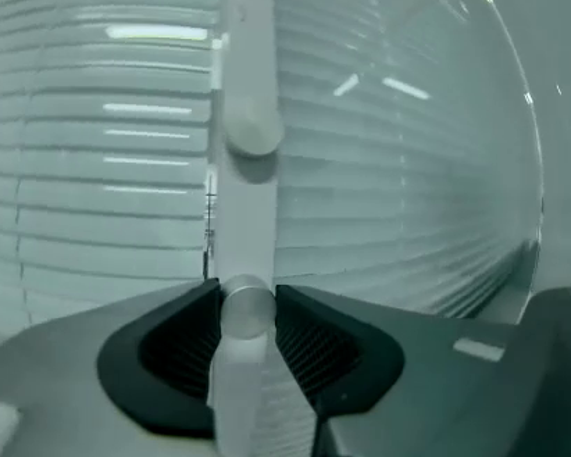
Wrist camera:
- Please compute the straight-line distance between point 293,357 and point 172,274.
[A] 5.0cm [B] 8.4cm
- B
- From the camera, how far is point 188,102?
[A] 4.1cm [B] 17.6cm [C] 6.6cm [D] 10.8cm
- D
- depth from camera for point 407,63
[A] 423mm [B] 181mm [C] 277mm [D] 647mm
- B
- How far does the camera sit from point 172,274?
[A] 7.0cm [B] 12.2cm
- B
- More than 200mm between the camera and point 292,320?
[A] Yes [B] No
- B
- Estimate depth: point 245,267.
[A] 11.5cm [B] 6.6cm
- A
